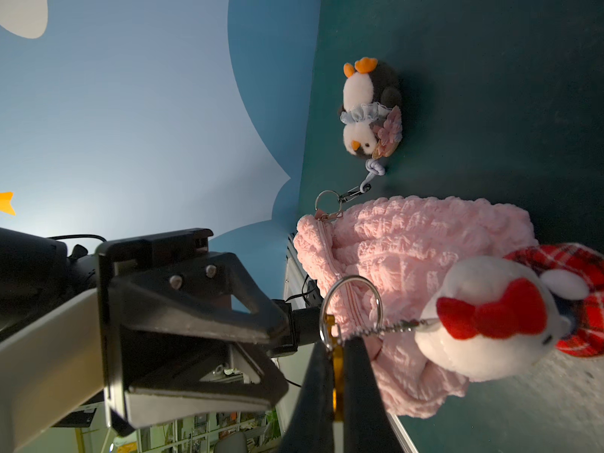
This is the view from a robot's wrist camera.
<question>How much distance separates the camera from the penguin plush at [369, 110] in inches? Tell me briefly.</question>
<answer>I'd say 11.2 in.</answer>
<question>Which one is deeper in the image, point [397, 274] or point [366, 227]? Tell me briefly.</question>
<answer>point [366, 227]</answer>
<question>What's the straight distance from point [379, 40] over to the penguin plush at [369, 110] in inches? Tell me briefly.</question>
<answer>~5.4 in</answer>
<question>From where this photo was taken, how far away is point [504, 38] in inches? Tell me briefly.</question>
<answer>I'd say 7.3 in.</answer>
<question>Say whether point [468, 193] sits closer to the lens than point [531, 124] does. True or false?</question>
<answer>False.</answer>
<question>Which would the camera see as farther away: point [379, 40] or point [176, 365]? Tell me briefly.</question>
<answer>Looks like point [379, 40].</answer>
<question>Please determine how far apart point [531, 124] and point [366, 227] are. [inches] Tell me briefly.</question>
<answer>About 6.0 in, straight-line.</answer>
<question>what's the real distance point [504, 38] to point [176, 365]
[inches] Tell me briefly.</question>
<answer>Approximately 12.6 in.</answer>
